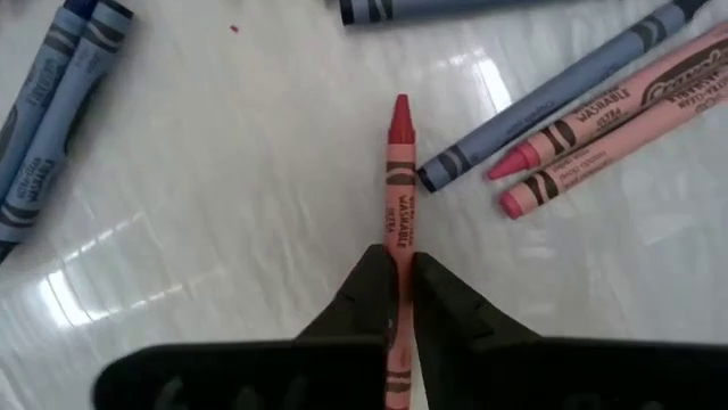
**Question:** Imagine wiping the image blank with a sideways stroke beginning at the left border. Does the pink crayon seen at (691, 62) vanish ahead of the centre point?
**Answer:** no

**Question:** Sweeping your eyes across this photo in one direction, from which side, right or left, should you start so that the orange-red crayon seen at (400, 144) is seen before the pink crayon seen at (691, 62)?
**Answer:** left

